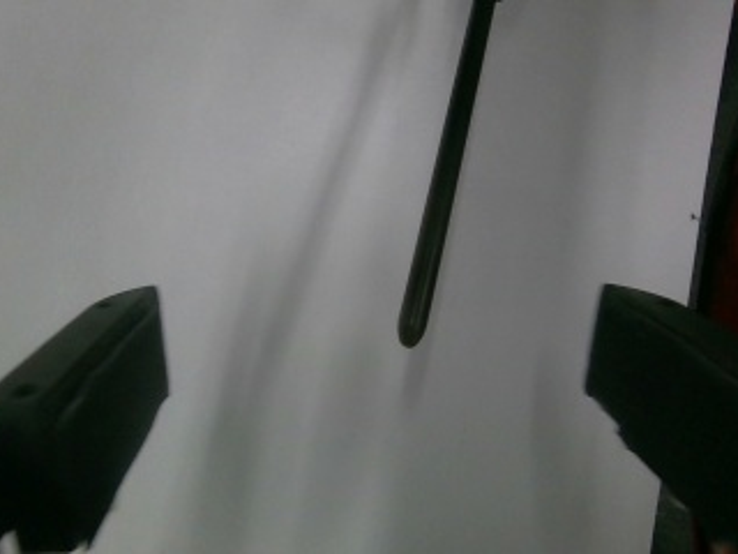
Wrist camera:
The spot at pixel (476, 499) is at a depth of 0.143 meters.
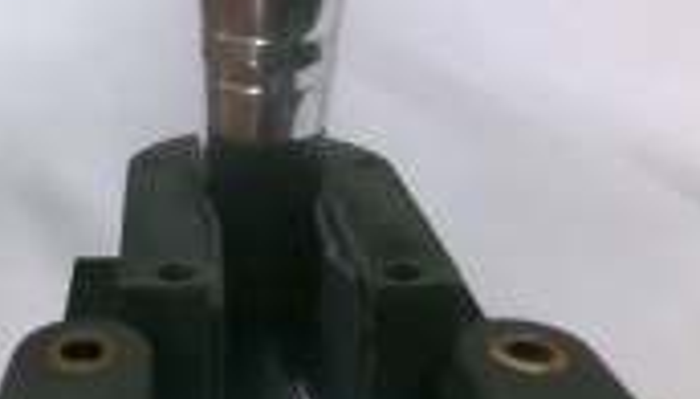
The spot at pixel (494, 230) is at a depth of 0.283 meters.
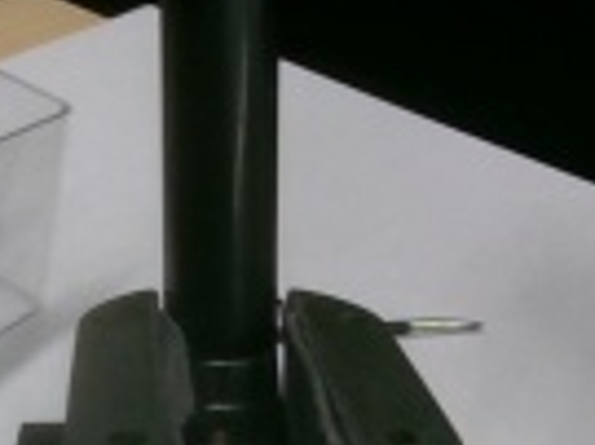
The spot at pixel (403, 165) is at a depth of 0.536 meters.
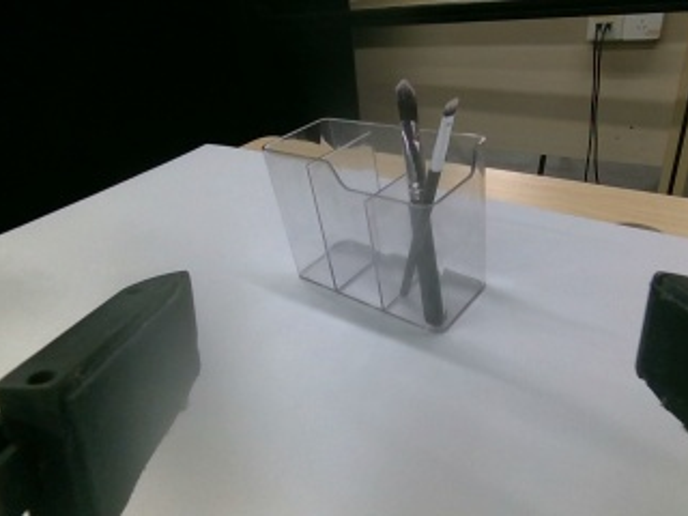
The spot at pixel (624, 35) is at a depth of 1.124 meters.
